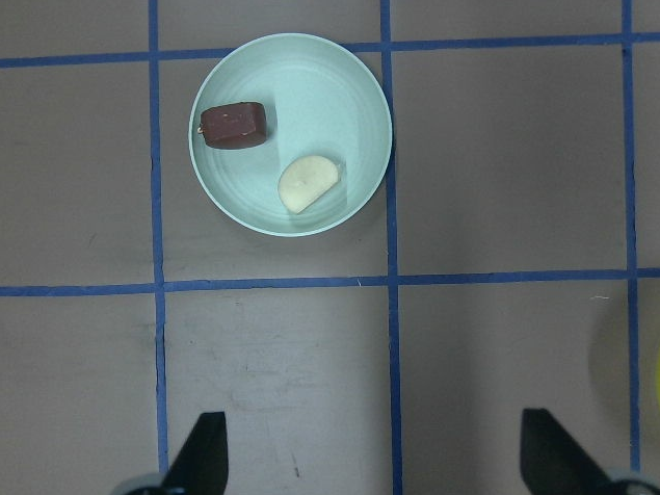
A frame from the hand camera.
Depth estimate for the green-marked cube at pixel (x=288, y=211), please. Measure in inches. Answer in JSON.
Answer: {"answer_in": null}
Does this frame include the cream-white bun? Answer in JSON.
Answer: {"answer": true}
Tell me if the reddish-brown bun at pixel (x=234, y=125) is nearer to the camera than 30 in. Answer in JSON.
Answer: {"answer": true}
